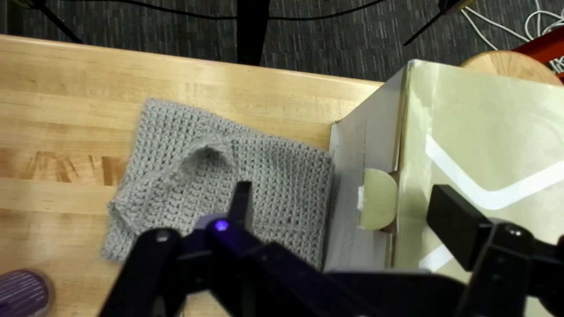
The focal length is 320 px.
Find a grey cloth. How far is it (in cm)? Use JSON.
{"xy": [276, 180], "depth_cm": 28.4}
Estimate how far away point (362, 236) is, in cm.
20.7
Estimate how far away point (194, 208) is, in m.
0.285
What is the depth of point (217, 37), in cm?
122.6
